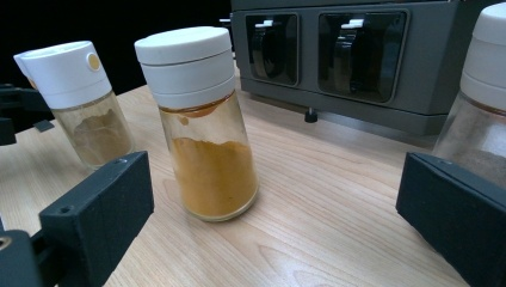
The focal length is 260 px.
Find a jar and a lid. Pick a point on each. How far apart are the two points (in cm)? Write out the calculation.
Jar: at (185, 57), depth ≈ 13.5 cm
Lid: at (62, 68), depth ≈ 21.7 cm
Difference in the image plane ≈ 12.6 cm
Depth difference = 21.7 − 13.5 = 8.2 cm
Distance = √(difference in the image plane² + depth difference²) = √(12.6² + 8.2²) = 15.0 cm
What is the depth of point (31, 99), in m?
0.252
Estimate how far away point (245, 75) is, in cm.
35.2
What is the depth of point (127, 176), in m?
0.078
